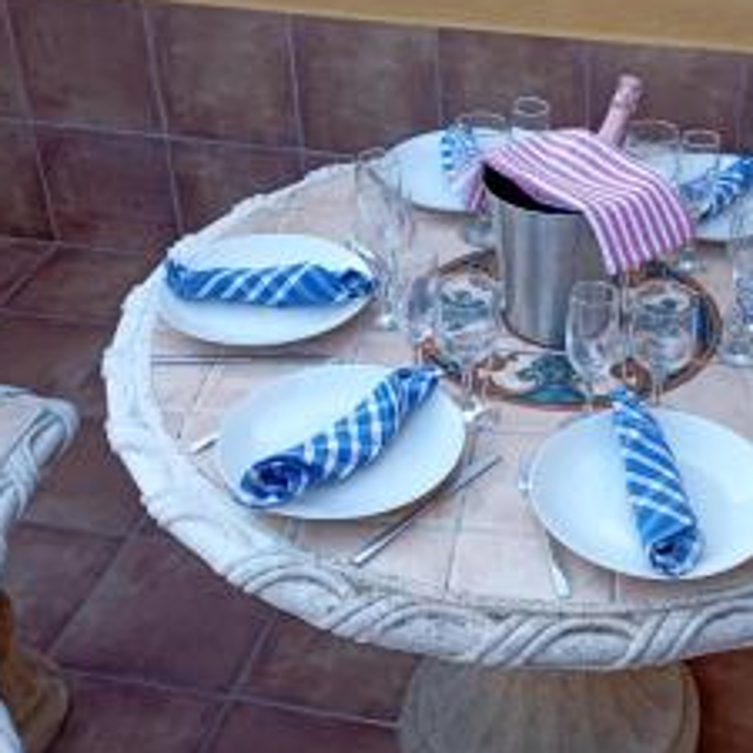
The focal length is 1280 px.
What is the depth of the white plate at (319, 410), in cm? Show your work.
Edge pixels: (215, 443), (467, 443)
Actual span: about 32.2 cm
Span in pixels = 467 - 215 = 252 px
Depth = focal length * actual span / span in pixels = 1280 * 32.2 / 252 = 163.6 cm
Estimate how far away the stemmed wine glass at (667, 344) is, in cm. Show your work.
Edge pixels: (654, 278), (659, 396)
Actual span: about 16.9 cm
Span in pixels = sqrt((659 - 654)^2 + (396 - 278)^2) = 118 px
Depth = focal length * actual span / span in pixels = 1280 * 16.9 / 118 = 183.3 cm
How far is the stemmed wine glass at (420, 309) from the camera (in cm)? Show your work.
Edge pixels: (419, 255), (416, 362)
Actual span: about 15.3 cm
Span in pixels = sqrt((419 - 416)^2 + (362 - 255)^2) = 107 px
Depth = focal length * actual span / span in pixels = 1280 * 15.3 / 107 = 183.0 cm
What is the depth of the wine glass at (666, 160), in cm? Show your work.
Edge pixels: (654, 117), (672, 262)
Actual span: about 25.9 cm
Span in pixels = sqrt((672 - 654)^2 + (262 - 117)^2) = 146 px
Depth = focal length * actual span / span in pixels = 1280 * 25.9 / 146 = 227.1 cm
